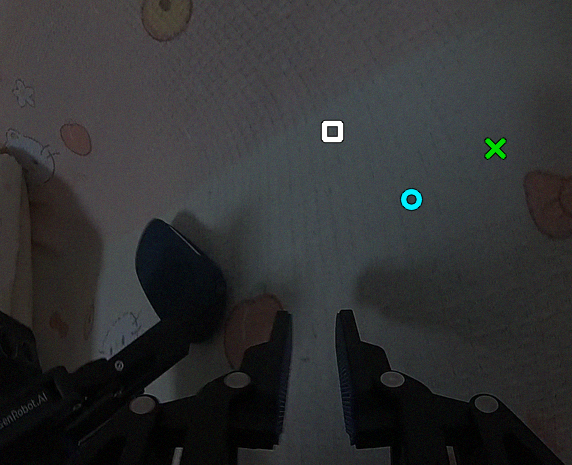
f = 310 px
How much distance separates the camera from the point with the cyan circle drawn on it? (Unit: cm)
15.3 centimetres

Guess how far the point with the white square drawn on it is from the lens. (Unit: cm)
21.5 centimetres

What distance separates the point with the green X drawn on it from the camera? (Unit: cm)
12.7 centimetres

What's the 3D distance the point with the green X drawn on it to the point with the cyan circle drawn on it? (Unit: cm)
5.3 centimetres

